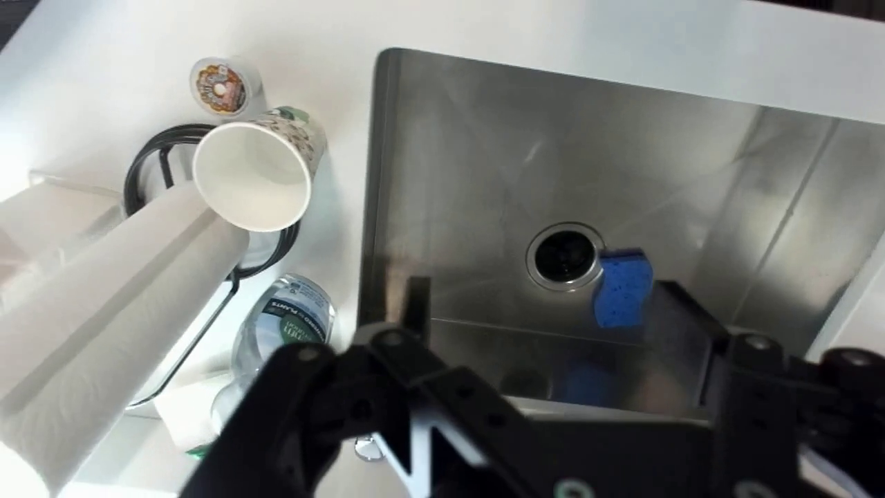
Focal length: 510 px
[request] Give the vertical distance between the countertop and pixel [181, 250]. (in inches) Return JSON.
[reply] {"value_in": 5.8}
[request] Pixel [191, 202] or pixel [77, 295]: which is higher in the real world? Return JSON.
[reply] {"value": "pixel [77, 295]"}
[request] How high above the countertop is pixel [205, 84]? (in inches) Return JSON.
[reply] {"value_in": 2.0}
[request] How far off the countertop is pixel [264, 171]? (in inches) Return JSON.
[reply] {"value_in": 1.4}
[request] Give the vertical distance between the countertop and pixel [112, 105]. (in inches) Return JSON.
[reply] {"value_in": 0.0}
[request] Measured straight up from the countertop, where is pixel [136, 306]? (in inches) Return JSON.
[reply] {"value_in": 8.6}
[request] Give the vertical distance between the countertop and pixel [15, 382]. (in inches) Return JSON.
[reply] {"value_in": 12.1}
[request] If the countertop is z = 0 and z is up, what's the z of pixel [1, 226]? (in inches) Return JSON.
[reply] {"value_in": 3.6}
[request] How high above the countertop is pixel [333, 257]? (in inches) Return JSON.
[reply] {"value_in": 0.0}
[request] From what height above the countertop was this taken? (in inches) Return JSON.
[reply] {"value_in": 19.3}
